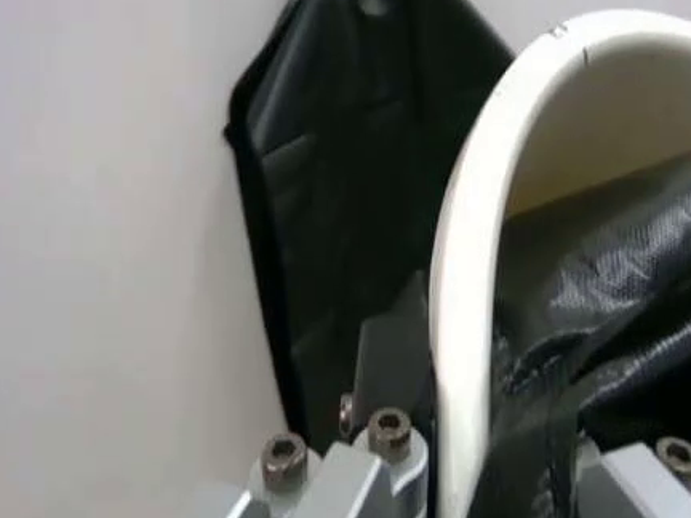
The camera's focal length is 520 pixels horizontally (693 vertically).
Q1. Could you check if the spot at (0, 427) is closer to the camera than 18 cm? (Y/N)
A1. N

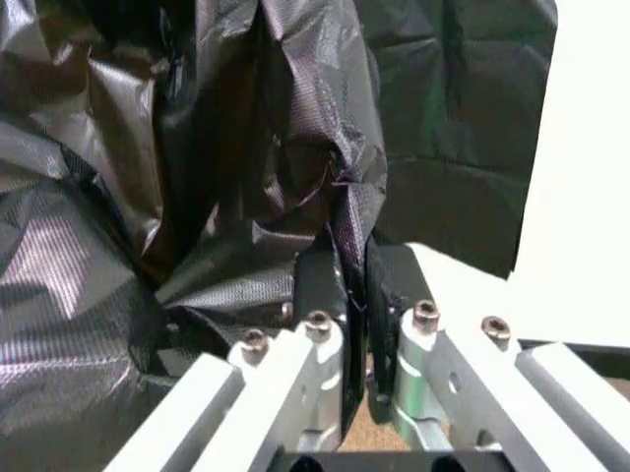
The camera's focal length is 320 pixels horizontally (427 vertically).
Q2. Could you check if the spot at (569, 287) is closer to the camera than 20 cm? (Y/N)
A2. N

